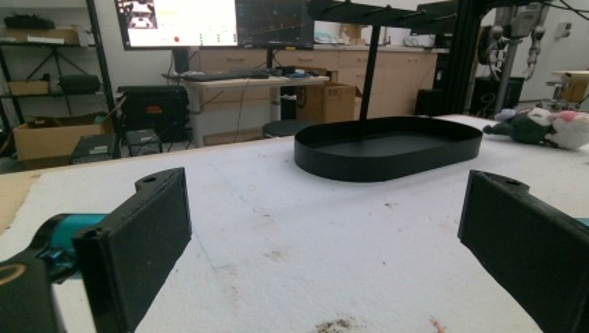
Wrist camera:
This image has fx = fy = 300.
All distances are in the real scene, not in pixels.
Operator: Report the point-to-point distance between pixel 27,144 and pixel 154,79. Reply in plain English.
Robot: Close to 3.0 feet.
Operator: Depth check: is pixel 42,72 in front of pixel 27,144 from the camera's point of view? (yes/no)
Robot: No
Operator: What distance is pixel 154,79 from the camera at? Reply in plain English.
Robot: Approximately 7.3 feet.
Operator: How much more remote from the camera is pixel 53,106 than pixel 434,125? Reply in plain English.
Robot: Around 5.2 feet, I think.
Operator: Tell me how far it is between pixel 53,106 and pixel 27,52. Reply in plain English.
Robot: Roughly 1.2 feet in a straight line.
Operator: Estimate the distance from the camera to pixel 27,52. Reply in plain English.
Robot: About 6.5 feet.
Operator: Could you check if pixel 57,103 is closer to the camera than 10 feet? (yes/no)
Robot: Yes
